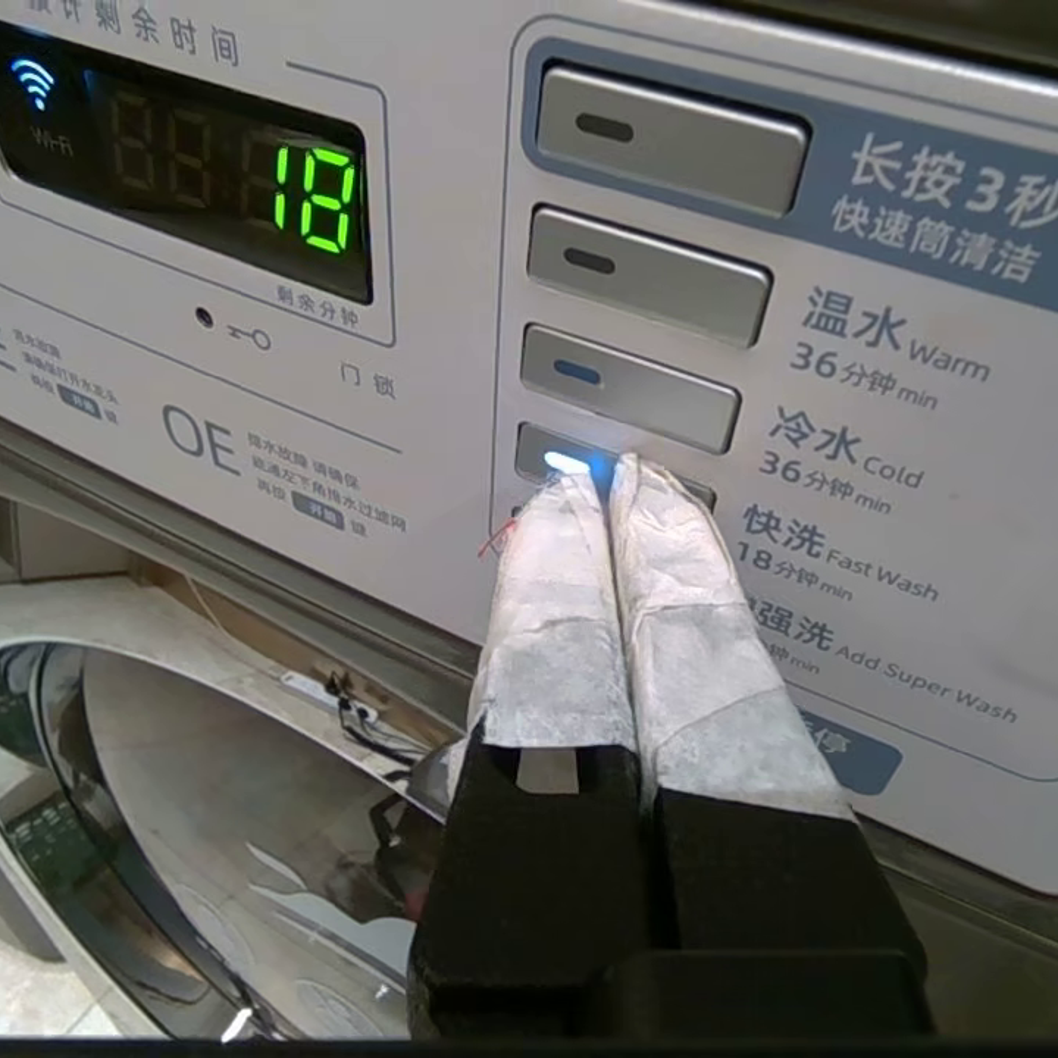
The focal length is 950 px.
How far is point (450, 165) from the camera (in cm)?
11.0
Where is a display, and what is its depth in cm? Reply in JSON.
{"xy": [193, 156], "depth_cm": 12.9}
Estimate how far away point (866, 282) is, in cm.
9.7
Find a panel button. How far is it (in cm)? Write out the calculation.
Position in the image: (703, 149)
Edge pixels: (540, 109), (798, 172)
Size in the image = √((798 - 540)² + (172 - 109)²) = 266 px
Actual size ≈ 2.8 cm
Distance from the camera = focal length · actual size / size in the image = 950 · 2.8 / 266 = 10.0 cm
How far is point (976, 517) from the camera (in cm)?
10.9
